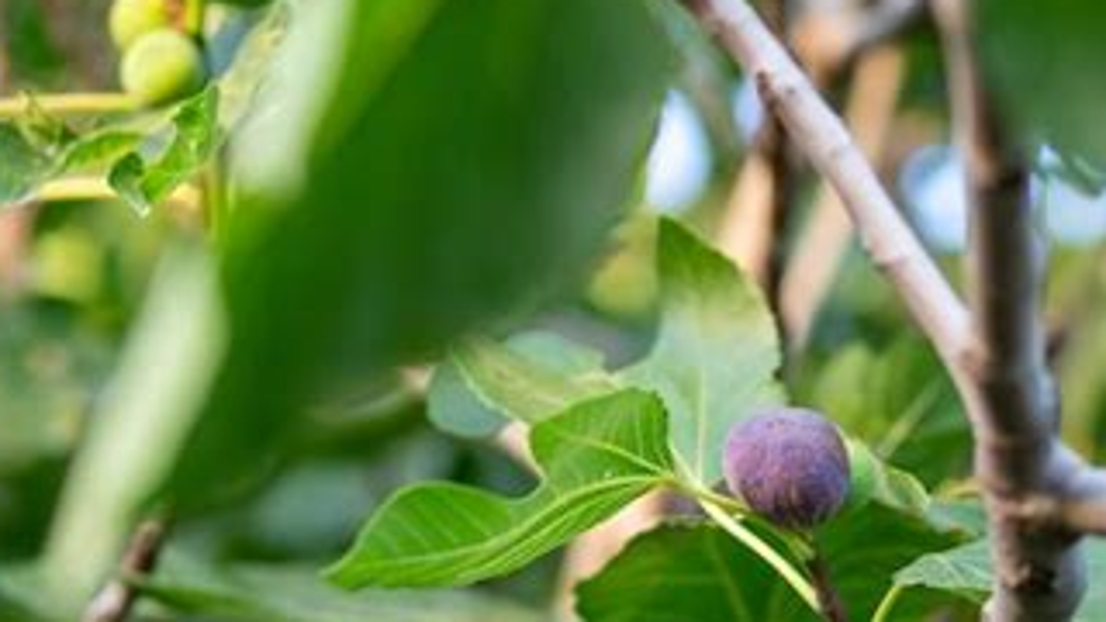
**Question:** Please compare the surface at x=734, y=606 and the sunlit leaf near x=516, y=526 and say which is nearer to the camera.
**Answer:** The sunlit leaf near x=516, y=526.

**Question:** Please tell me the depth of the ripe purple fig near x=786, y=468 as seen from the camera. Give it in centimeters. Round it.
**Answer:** Around 118 cm.

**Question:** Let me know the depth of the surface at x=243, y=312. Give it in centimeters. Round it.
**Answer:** Around 80 cm.

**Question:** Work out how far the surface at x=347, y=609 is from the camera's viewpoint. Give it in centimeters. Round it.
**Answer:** Around 163 cm.

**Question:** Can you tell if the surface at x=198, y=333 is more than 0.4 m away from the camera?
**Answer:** Yes.

